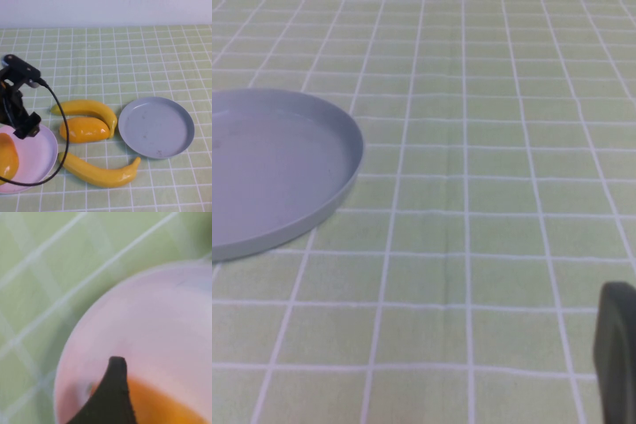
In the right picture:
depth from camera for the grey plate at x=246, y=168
Roughly 42.9 cm from the viewpoint.

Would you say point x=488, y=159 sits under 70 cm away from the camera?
yep

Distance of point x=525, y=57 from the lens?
60.3 cm.

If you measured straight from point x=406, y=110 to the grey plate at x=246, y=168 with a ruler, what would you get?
Approximately 15.9 cm.

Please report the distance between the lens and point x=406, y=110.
Depth: 50.8 cm.

